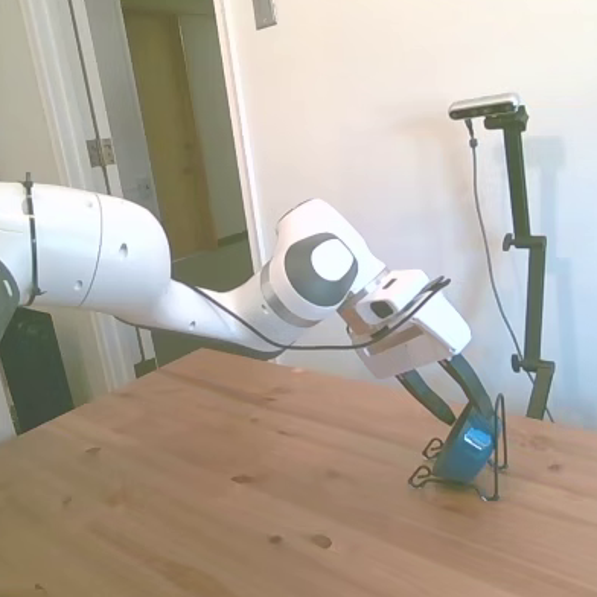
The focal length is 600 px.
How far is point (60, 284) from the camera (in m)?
0.502
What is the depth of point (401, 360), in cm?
77.1
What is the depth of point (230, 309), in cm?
72.3
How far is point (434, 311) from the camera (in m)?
0.684
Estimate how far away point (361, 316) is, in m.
0.732
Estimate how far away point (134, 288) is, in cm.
54.3
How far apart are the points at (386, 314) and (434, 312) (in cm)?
5.7
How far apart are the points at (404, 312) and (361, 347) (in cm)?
15.2
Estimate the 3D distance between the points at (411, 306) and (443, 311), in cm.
3.7
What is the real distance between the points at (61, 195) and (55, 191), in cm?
0.7
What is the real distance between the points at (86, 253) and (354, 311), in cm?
34.9
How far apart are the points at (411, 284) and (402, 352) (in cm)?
10.6
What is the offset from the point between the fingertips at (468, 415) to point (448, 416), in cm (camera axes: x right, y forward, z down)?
-1.6, 3.5, 1.0
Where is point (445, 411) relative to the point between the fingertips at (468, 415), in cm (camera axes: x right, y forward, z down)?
-2.0, 3.6, 0.4
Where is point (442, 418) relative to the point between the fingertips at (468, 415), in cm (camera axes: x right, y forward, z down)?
-2.5, 3.1, 1.1
